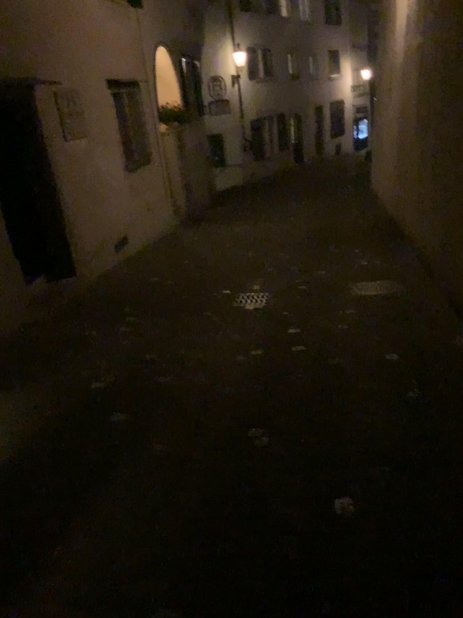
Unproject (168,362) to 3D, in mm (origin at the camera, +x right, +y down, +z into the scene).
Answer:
(-468, 454, 3881)

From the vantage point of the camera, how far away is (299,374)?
3447 mm

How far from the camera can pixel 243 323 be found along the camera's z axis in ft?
14.9

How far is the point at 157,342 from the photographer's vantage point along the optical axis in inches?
169

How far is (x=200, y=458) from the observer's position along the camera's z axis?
2609mm

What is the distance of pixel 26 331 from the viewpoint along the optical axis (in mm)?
4844

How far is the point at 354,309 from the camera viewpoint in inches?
176

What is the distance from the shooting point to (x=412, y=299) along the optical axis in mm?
4477

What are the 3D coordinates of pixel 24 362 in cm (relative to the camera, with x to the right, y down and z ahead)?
(-163, 47, 403)

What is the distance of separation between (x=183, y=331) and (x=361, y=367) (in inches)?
68.1

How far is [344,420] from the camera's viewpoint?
9.09ft

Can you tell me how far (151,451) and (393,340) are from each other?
79.0 inches

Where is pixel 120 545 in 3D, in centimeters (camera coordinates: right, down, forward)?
(-44, 98, 206)

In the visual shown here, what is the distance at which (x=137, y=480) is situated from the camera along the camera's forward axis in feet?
8.13
